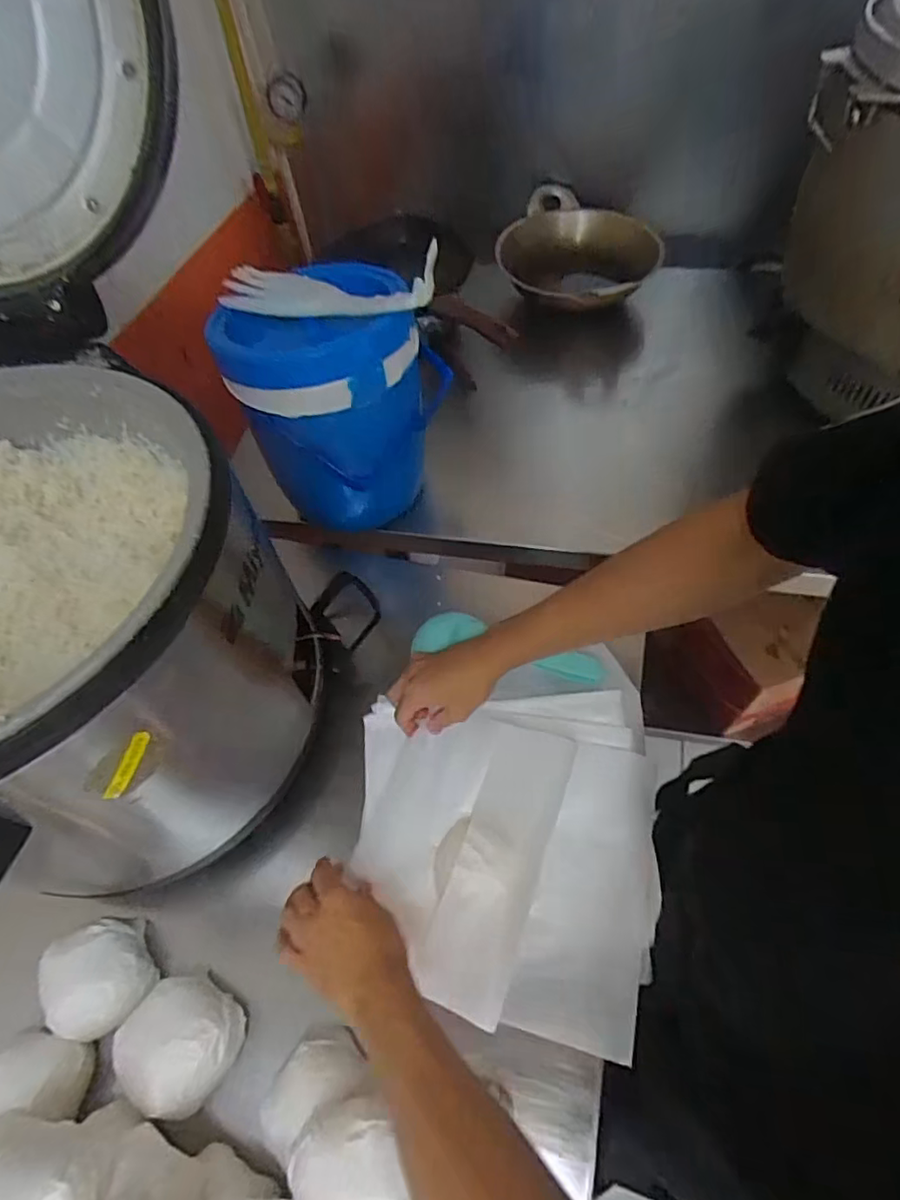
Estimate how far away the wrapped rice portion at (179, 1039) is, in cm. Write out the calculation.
Edges: (230, 992), (134, 1107)
Real span ≈ 11.8 cm
Apparent span = √((230 − 134)² + (1107 − 992)²) = 150 px
Focal length ≈ 580 px
Distance = focal length × real span ÷ apparent span = 580 × 11.8 ÷ 150 = 45.6 cm
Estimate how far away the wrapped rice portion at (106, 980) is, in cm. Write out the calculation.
Edges: (99, 920), (99, 1040)
Real span ≈ 10.2 cm
Apparent span = 1040 − 920 = 120 px
Distance = focal length × real span ÷ apparent span = 580 × 10.2 ÷ 120 = 49.3 cm
